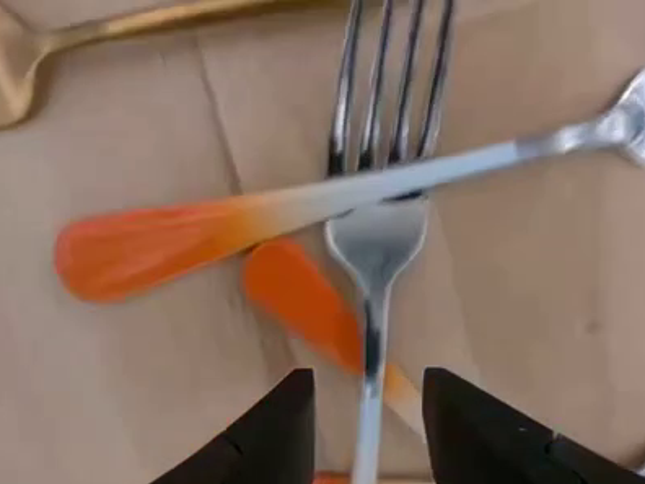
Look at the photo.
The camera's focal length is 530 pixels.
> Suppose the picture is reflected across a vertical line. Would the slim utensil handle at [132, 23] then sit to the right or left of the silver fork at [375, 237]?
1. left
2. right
2.
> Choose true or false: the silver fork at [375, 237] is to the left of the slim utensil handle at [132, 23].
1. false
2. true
1.
